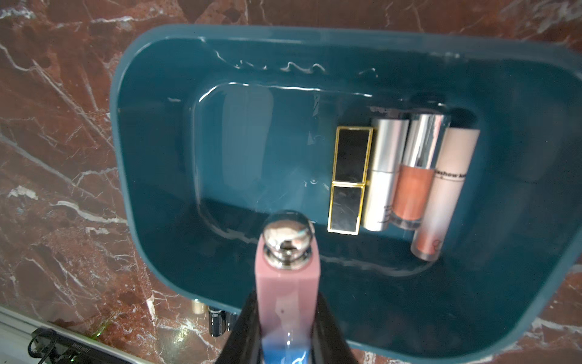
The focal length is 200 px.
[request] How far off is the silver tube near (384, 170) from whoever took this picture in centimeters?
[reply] It's roughly 14.0 cm from the lens.
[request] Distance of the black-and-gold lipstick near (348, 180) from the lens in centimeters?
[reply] 14.7 cm.
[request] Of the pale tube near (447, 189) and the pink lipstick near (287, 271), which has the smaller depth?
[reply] The pink lipstick is closer to the camera.
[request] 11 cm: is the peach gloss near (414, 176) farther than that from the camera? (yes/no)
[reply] yes
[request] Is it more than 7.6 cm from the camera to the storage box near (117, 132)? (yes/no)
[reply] yes
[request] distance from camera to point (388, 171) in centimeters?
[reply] I'd say 14.0 cm.
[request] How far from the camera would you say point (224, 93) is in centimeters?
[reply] Maybe 16.6 cm.
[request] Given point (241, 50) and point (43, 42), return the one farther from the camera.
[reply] That's point (43, 42).
